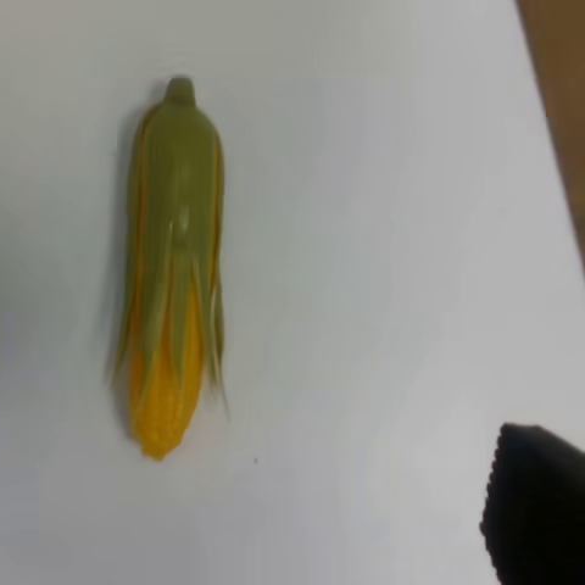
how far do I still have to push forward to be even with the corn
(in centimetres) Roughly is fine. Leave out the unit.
25
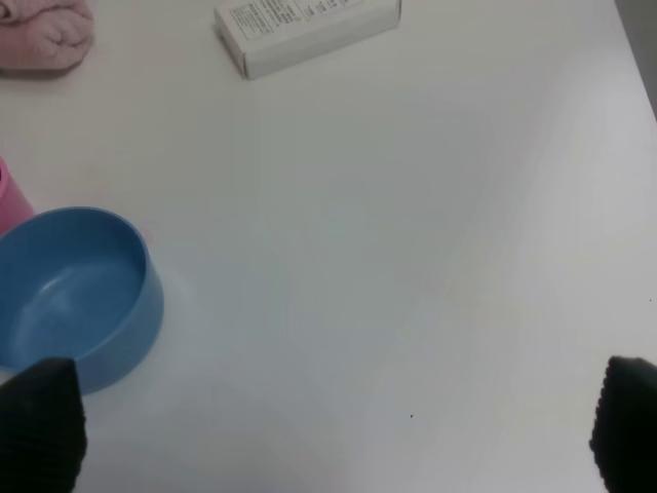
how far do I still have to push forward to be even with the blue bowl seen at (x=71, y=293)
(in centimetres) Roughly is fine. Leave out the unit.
29
